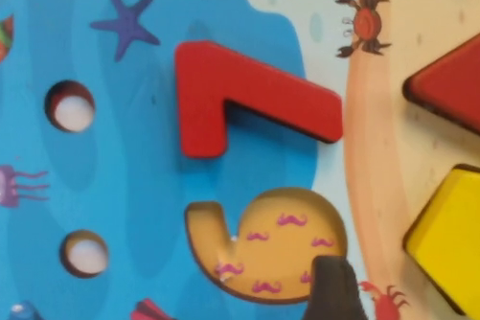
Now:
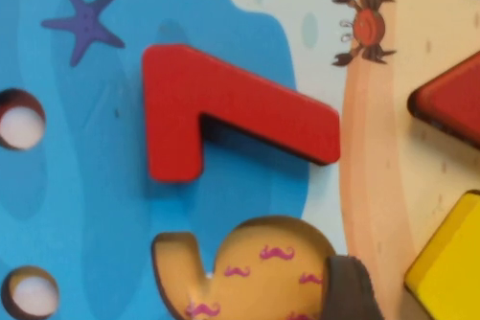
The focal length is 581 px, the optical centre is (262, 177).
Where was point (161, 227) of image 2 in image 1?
[192, 197]
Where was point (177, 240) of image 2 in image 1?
[206, 208]
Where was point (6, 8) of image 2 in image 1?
[60, 13]
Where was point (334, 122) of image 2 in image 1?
[338, 105]
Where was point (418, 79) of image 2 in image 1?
[411, 67]
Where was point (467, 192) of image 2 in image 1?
[455, 166]
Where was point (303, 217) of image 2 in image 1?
[313, 189]
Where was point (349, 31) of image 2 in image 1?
[350, 27]
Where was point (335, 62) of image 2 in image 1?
[339, 54]
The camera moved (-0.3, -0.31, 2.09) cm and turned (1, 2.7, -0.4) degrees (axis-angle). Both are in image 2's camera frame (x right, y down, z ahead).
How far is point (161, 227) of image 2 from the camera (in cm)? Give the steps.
In image 1: (192, 197)
Lens distortion: small
Without the rotation = (192, 197) rotated by (-1, -2.7, 0.4) degrees = (164, 207)
Parallax in y = 207 - 227 = -20 px
Pixels from centre = 207 - 177 = 30 px
Depth = (focal length × move down - pixels from centre × move ahead) / parallax = (581 × (-0.31) - 30 × 2.09) / (-20) = (-180.11 - 62.7) / (-20) = -242.81 / (-20) = 12.1 cm
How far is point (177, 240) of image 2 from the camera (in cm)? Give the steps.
In image 1: (206, 208)
Lens distortion: small
Without the rotation = (206, 208) rotated by (-1, -2.7, 0.4) degrees = (178, 218)
Parallax in y = 218 - 240 = -22 px
Pixels from centre = 218 - 177 = 41 px
Depth = (focal length × move down - pixels from centre × move ahead) / parallax = (581 × (-0.31) - 41 × 2.09) / (-22) = (-180.11 - 85.69) / (-22) = -265.8 / (-22) = 12.1 cm
